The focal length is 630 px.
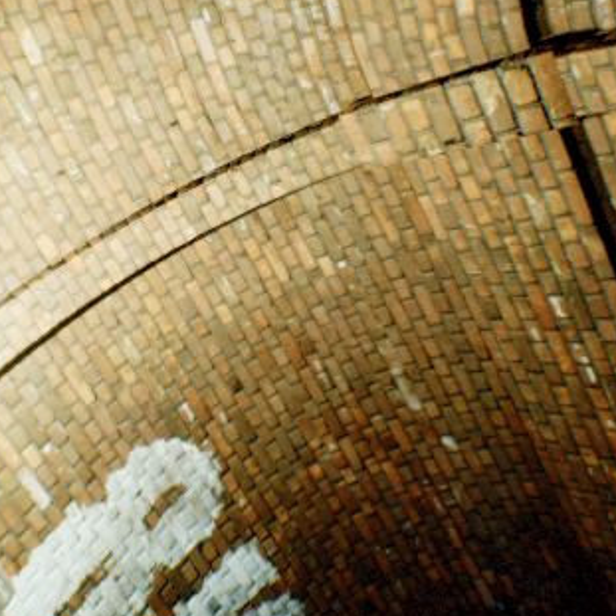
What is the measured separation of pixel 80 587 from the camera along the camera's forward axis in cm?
402

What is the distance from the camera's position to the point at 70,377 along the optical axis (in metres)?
3.86

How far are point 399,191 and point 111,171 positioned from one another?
1713 millimetres

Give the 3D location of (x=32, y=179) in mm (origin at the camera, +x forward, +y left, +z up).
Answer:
(3454, 1625, 750)

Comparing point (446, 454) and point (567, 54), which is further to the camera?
point (446, 454)

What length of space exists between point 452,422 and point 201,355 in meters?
1.77

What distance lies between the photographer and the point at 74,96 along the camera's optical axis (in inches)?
133

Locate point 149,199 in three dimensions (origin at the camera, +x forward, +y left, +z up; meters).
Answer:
(3.79, 0.99, 0.68)

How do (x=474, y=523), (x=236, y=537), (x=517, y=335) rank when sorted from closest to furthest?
(x=517, y=335)
(x=236, y=537)
(x=474, y=523)

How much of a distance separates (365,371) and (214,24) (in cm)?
249

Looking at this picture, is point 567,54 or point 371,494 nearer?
point 567,54

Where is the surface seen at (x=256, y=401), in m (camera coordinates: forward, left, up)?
(4.54, 0.39, -0.61)

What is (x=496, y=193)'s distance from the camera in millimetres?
3397

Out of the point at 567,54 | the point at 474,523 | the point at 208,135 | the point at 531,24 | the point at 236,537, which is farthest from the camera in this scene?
the point at 474,523

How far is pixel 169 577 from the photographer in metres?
4.49

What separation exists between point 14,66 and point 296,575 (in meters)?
4.07

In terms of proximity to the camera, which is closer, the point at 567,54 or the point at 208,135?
the point at 567,54

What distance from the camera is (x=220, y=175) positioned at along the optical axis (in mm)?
3600

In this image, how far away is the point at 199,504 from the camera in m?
4.56

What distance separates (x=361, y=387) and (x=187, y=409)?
1.20 m

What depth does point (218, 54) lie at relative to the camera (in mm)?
3418

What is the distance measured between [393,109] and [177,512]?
2991mm

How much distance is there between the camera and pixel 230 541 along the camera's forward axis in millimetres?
4764
